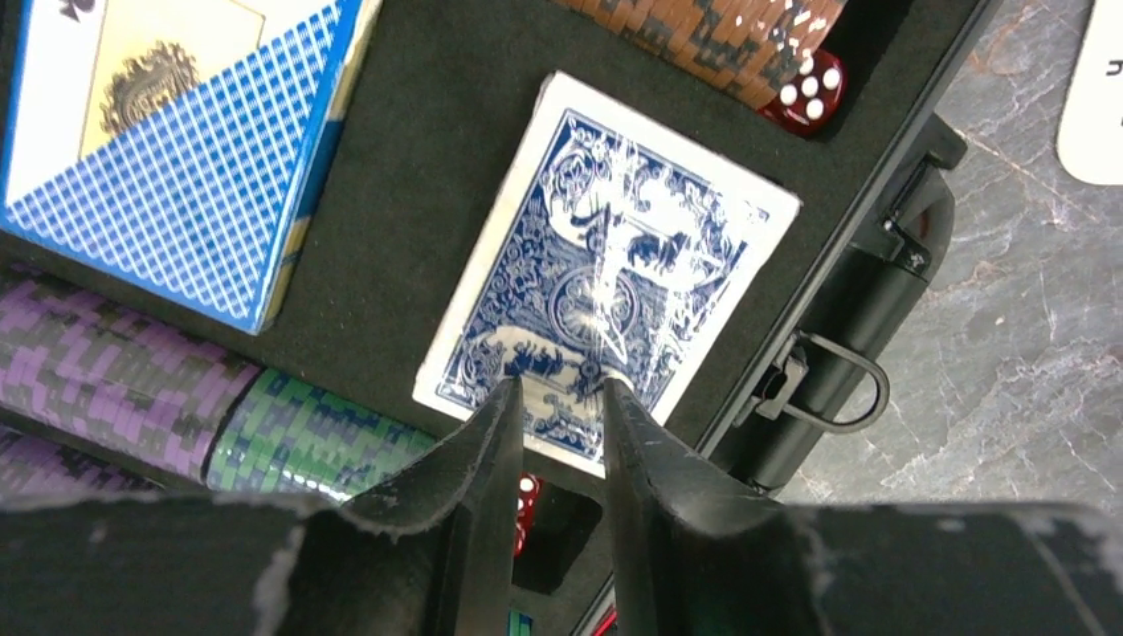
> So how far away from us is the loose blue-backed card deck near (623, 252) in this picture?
It's roughly 13.9 centimetres from the lens.
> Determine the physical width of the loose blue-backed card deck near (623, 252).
Around 6.5 centimetres across.
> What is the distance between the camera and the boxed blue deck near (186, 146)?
Estimated at 12.8 centimetres.
